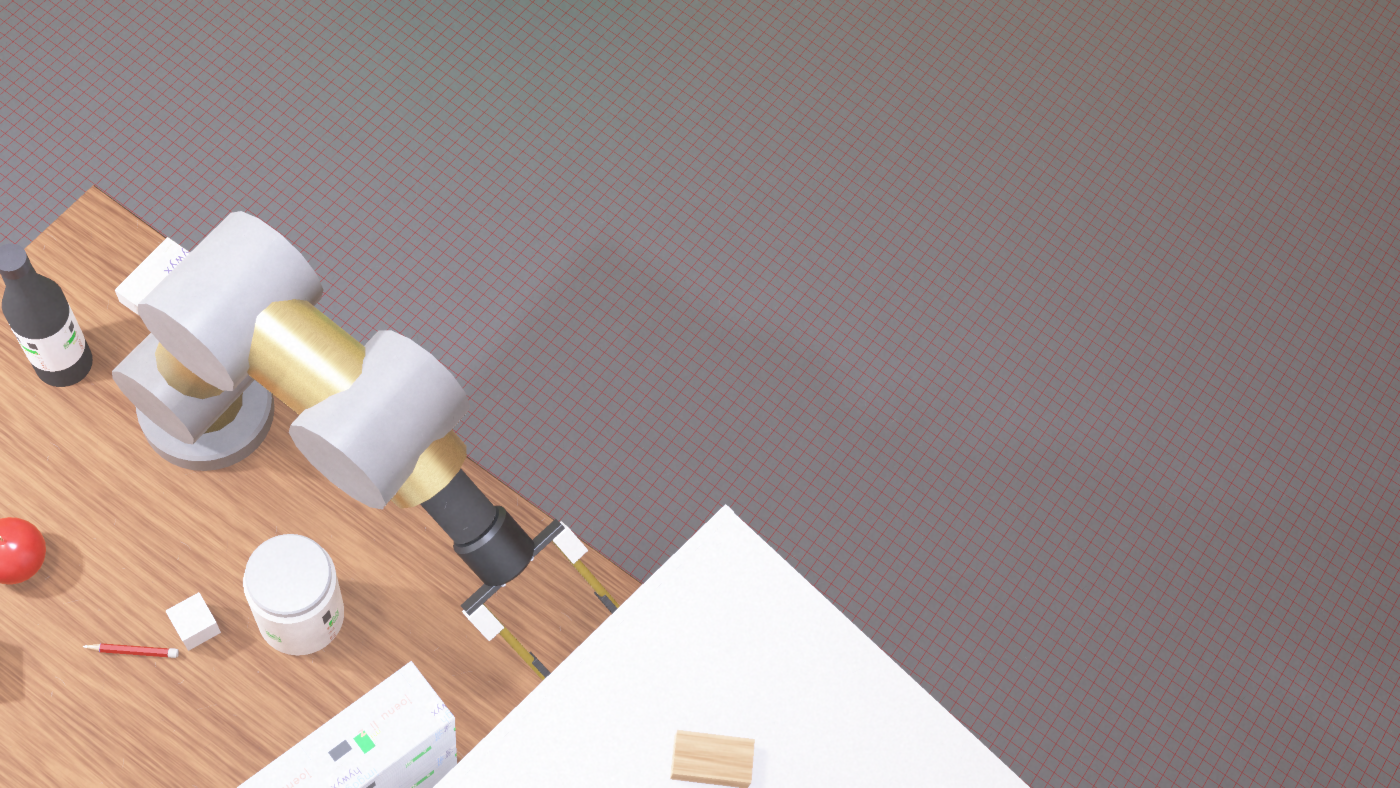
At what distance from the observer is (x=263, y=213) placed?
294.2cm

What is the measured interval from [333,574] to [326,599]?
2.6 cm

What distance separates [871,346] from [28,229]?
4.772 feet

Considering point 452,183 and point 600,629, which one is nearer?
point 600,629

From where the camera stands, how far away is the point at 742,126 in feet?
10.281

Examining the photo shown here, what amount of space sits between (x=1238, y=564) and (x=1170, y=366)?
0.376 m

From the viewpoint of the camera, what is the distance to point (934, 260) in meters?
3.064

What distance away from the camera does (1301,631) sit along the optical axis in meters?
2.851

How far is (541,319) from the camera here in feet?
9.585

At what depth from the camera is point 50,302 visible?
1.675 m

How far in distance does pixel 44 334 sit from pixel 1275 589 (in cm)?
205.0

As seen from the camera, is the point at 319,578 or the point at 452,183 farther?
the point at 452,183

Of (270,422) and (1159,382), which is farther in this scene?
(1159,382)

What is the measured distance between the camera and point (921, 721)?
1.243 metres

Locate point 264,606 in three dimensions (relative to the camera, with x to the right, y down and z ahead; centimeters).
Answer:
(-40.9, 20.0, 159.5)

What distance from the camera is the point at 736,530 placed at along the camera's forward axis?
1.287 meters

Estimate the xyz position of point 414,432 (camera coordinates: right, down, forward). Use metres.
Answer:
(-0.241, 0.032, 1.431)
